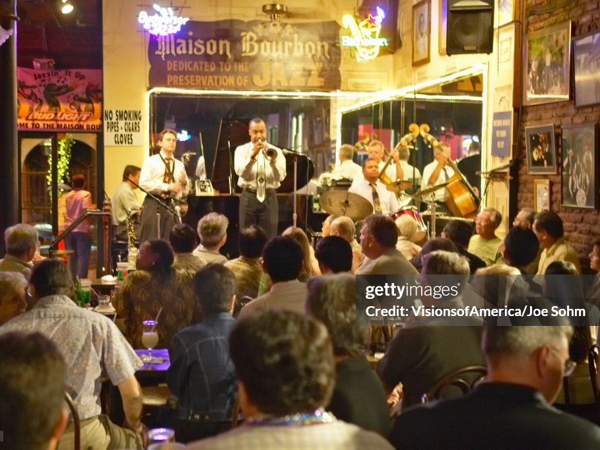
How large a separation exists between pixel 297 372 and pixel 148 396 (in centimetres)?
250

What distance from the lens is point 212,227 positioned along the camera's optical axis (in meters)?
5.82

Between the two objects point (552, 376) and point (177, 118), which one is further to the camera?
point (177, 118)

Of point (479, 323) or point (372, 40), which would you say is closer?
point (479, 323)

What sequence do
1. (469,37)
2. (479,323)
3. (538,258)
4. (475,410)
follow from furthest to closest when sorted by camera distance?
1. (469,37)
2. (538,258)
3. (479,323)
4. (475,410)

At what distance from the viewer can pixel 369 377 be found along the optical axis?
107 inches

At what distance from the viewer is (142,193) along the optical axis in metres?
11.6

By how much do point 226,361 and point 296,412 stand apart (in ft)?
5.23

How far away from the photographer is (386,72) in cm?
1209

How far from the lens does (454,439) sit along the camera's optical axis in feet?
6.78

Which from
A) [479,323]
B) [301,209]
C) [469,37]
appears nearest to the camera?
[479,323]

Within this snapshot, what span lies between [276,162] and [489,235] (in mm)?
3462

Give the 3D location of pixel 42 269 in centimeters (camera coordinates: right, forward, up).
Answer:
(-103, 333, -18)

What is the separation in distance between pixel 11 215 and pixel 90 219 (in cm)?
399

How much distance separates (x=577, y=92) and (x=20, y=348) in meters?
6.24

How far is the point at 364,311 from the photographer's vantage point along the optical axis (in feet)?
13.7

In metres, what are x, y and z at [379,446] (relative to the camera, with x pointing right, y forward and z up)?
(0.17, 1.74, -0.46)

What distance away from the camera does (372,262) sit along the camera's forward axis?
5.27 meters

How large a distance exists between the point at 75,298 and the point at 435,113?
5838 millimetres

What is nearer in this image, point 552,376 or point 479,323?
point 552,376

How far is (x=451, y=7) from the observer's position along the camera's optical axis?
8.14 m

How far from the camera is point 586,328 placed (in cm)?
413

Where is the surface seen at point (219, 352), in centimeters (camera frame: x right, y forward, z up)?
(-31, 323, -49)
